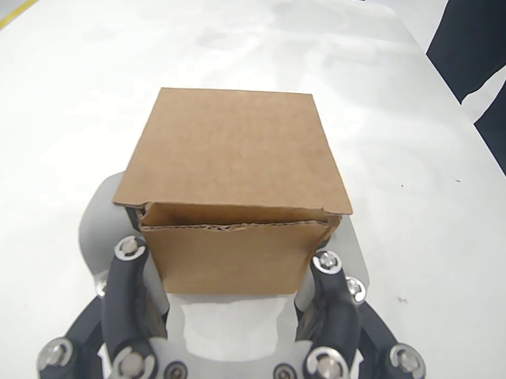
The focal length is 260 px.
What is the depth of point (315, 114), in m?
0.131
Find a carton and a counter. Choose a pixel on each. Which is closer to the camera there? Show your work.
Carton: at (239, 145), depth ~ 11.5 cm
Counter: at (0, 122), depth ~ 23.8 cm
Compare the depths: 11.5 < 23.8
Answer: carton
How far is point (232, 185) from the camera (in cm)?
10.0
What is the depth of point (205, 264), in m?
0.119
